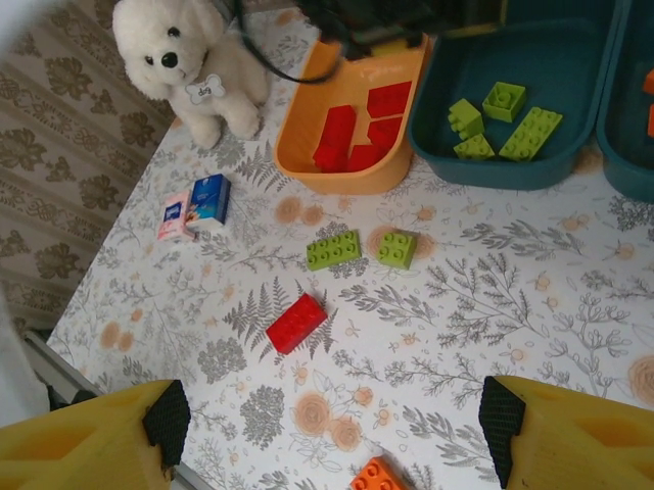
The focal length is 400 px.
sideways + vertical offset from gripper axis to the long lime green brick at [539, 123]
[1] left 21.4 cm and up 1.4 cm
[2] right 21.4 cm and up 1.4 cm
Answer: 2
Give the distance from the end effector fingertips to the small lime green brick at [395, 252].
[1] 67.4 cm
[2] 32.0 cm
[3] 141.7 cm
Answer: 2
Distance of the orange square brick at [382, 472] from the gripper fingertips?
[1] 16.0 cm
[2] 28.9 cm
[3] 52.0 cm
Answer: 2
Going 90 cm along the direction the fingers point: short of the long lime green brick at [539, 123] still?
[1] Yes
[2] No
Answer: 2
